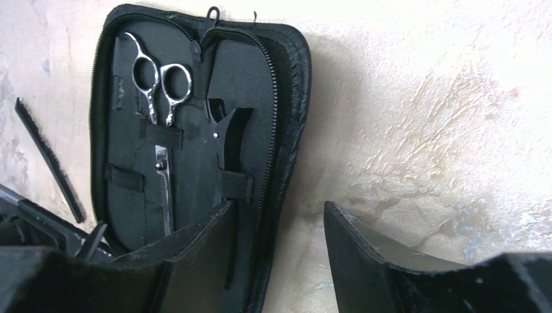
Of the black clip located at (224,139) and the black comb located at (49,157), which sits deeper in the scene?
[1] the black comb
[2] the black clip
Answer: [1] the black comb
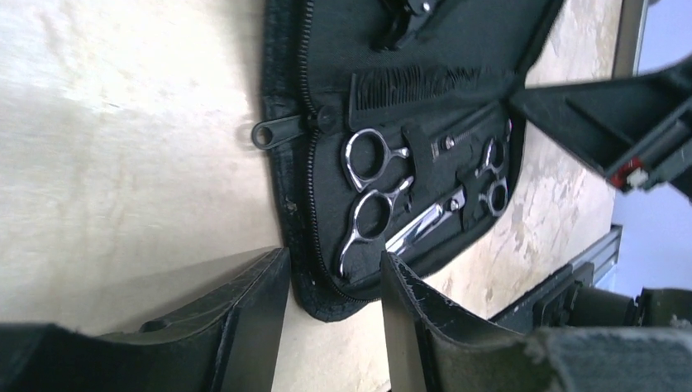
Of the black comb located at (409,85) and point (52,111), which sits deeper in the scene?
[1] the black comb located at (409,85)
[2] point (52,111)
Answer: [1] the black comb located at (409,85)
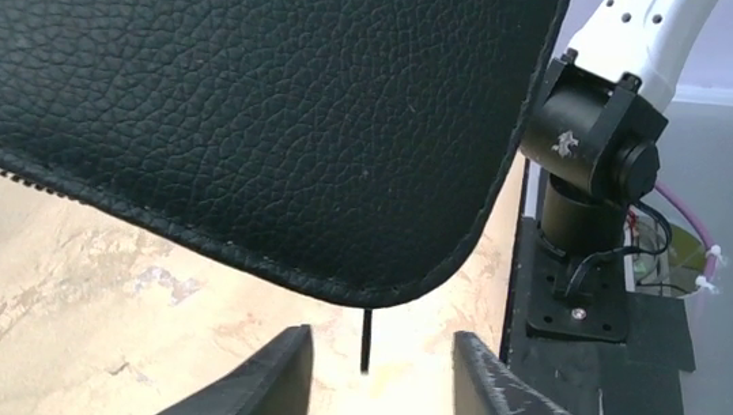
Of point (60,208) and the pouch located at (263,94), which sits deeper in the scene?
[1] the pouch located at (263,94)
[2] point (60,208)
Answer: [2] point (60,208)
